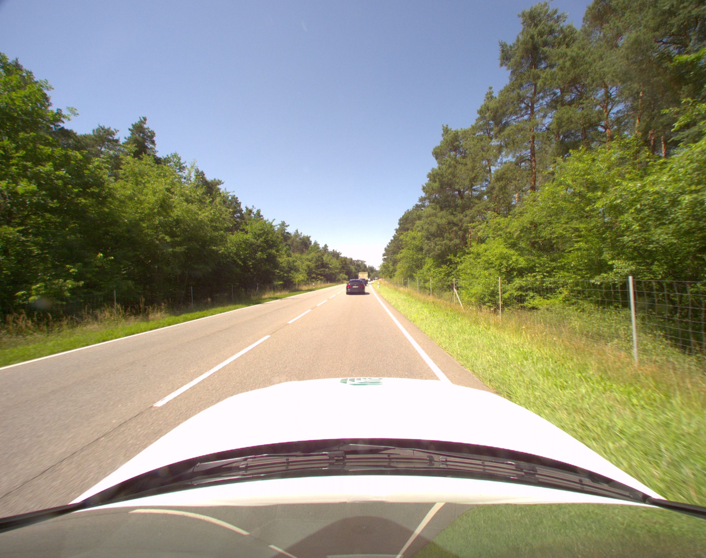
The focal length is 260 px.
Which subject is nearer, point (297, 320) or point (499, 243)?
point (297, 320)

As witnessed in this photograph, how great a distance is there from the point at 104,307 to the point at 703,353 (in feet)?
67.7

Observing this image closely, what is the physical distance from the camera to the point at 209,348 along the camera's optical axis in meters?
5.91

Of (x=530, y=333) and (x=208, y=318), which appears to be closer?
(x=530, y=333)

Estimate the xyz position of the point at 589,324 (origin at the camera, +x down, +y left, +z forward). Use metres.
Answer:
(1.46, -7.33, 8.36)

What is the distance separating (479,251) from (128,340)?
20.1 meters

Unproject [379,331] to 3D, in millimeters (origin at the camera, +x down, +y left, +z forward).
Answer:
(1538, -626, 7621)

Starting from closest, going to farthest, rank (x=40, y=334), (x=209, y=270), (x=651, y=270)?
1. (x=40, y=334)
2. (x=651, y=270)
3. (x=209, y=270)

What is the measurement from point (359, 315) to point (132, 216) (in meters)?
14.5

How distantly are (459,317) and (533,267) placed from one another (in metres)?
10.6

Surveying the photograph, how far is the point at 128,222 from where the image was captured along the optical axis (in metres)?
16.0

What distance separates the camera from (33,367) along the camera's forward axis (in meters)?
4.85

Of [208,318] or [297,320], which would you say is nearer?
[297,320]

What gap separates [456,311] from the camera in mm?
10390

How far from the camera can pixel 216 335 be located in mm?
7392

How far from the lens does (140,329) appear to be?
8.35 metres

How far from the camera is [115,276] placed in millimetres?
12596

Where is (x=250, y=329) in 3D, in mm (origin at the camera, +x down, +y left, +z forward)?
(1600, 3358, 8283)

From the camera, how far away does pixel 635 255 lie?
9.67 metres

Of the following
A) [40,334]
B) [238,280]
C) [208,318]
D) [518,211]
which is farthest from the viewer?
[238,280]

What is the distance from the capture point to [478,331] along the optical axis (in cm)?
682

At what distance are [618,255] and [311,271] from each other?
234ft

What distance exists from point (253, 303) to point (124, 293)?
6325 millimetres
